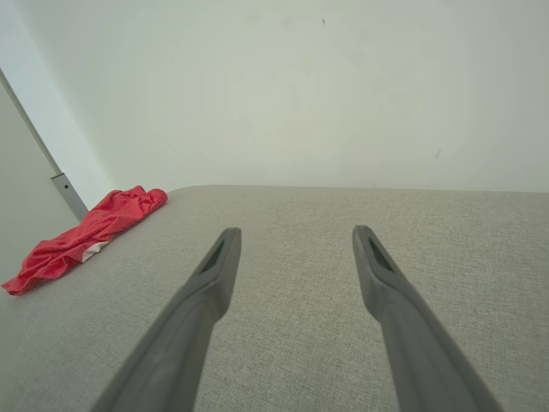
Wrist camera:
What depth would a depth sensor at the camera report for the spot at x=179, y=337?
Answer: 6.6 cm.
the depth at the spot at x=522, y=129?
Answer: 39.4 cm.
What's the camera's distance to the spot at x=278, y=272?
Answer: 27.5 cm.
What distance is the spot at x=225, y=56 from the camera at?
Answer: 62.5 cm.
